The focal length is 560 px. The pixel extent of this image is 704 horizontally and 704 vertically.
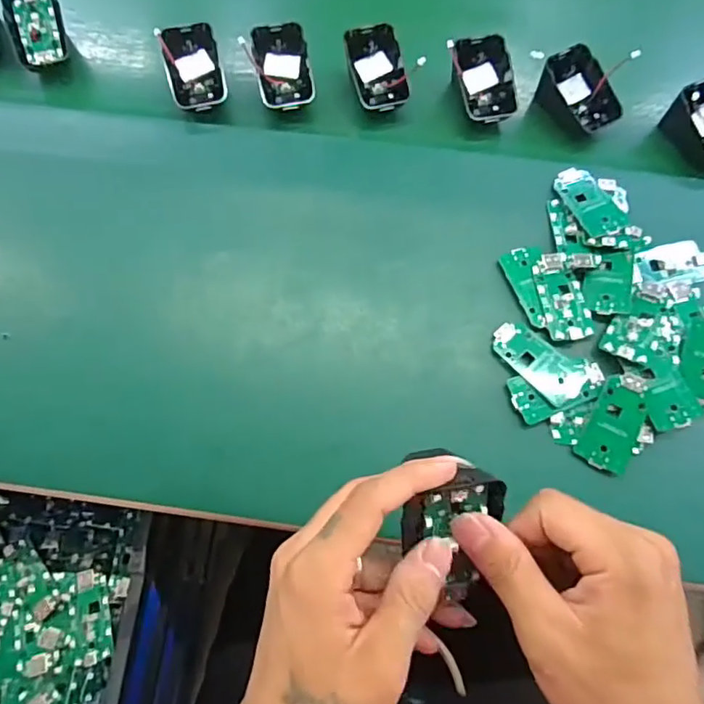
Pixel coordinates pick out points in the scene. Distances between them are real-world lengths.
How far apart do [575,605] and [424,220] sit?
27.5 cm

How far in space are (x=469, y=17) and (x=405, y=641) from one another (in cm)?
71.8

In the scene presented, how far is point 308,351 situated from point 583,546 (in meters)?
0.209

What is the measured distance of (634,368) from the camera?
0.383m

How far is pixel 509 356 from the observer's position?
386mm

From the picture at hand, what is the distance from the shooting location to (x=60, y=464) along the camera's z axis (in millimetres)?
357

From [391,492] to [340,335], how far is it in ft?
0.550

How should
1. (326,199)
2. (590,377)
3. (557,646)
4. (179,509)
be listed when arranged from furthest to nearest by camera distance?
(326,199) > (590,377) > (179,509) > (557,646)

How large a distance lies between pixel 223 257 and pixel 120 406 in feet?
0.423

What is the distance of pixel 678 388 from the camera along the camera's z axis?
1.231ft

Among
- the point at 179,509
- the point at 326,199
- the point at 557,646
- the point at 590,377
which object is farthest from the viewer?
the point at 326,199

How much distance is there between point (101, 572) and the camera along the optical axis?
16.97 inches

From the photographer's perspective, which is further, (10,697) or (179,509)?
(10,697)

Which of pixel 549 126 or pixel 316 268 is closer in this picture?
pixel 316 268

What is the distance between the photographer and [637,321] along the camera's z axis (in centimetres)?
39.2

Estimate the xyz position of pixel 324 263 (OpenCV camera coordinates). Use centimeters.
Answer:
(-2.1, -6.7, 40.7)

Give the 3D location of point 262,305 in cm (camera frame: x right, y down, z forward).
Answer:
(-6.5, -3.4, 39.6)

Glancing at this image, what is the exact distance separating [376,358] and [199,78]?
28.0cm

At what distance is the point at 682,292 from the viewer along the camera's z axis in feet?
1.324

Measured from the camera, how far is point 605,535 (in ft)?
0.781

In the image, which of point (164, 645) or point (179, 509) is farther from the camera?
point (164, 645)

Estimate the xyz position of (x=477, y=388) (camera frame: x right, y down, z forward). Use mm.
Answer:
(85, 24, 387)

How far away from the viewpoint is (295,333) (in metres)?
0.390
